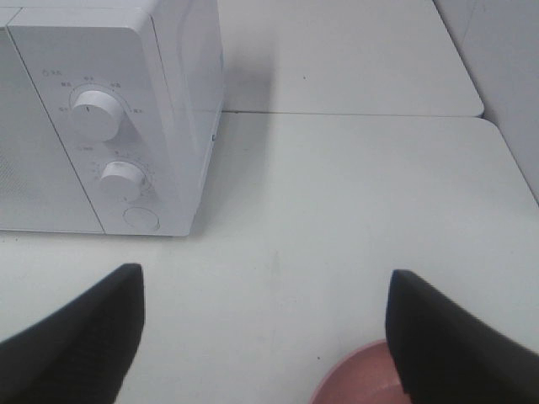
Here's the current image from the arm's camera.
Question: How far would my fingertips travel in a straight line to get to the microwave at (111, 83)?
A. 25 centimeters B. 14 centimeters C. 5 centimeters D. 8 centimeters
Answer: A. 25 centimeters

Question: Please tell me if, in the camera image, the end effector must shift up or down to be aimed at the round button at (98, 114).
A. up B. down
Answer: A. up

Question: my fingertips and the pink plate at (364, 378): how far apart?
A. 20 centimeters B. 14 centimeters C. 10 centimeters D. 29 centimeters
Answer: D. 29 centimeters

